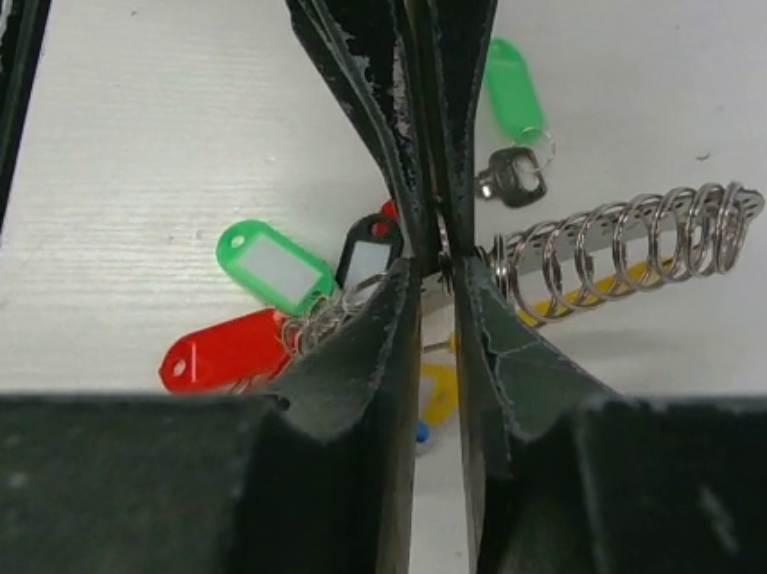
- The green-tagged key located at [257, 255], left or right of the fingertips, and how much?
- About 6.6 cm left, I think.
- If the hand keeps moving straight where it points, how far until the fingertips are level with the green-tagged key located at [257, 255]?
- It's 5.9 cm.
